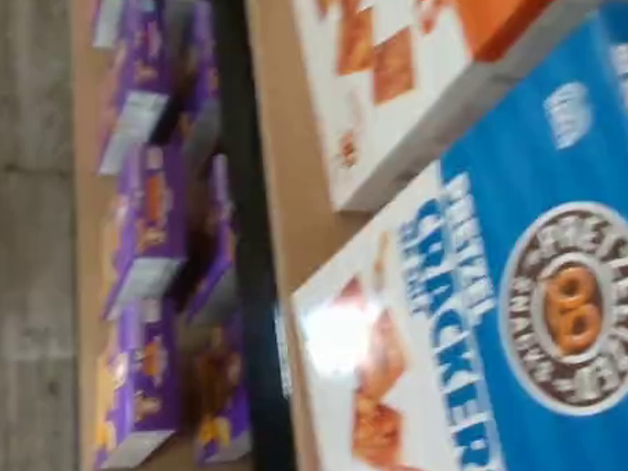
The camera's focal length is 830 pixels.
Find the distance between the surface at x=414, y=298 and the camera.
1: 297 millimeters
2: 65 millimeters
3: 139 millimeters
1
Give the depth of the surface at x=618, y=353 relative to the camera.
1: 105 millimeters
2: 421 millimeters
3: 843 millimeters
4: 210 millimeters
4
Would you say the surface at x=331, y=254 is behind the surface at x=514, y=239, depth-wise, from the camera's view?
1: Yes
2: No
1
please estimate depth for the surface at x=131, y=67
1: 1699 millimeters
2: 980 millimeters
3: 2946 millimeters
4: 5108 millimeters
2
